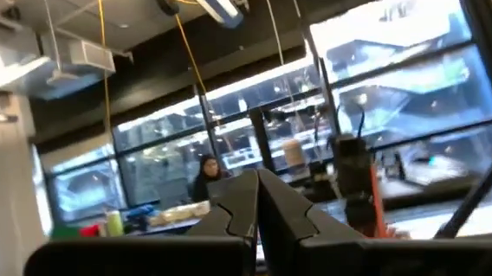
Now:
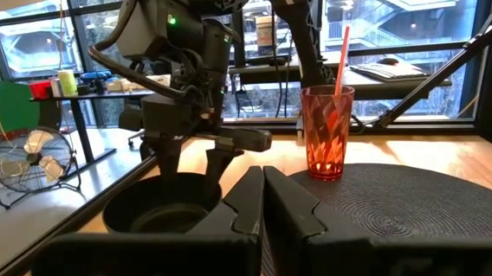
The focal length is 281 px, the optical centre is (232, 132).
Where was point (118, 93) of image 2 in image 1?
[160, 227]
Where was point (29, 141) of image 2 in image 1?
out of view
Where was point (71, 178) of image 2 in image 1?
out of view
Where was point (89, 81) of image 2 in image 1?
[133, 218]
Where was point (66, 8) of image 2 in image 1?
[112, 152]
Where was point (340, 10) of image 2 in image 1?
[356, 105]
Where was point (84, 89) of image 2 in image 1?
[129, 227]
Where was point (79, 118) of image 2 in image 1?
hidden
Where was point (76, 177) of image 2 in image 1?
out of view
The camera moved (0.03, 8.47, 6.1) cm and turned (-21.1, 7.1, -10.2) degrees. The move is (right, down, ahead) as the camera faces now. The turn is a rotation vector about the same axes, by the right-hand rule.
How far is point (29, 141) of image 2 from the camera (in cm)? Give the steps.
In image 1: out of view, so can't triangulate
Estimated depth: about 232.5 cm
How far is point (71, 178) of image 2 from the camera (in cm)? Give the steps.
In image 1: out of view, so can't triangulate
Estimated depth: about 255.8 cm
